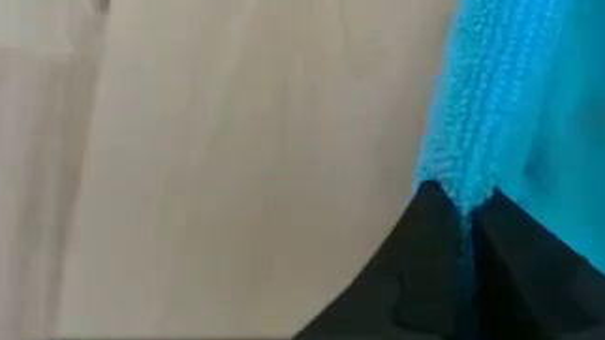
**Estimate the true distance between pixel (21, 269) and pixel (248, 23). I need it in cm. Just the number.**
8.4

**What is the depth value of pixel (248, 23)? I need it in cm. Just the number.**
15.4

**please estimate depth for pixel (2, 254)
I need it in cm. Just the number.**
17.0

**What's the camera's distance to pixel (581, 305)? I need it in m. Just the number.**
0.061

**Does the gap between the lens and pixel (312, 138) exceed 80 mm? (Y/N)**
Y

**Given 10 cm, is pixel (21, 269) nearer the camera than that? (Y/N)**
N

